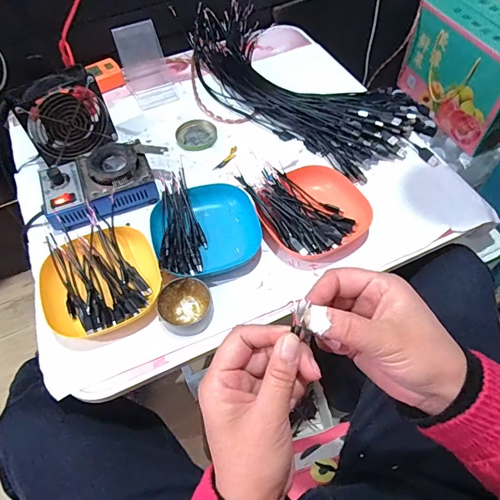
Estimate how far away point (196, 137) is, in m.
0.647
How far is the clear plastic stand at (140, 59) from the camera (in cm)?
69.6
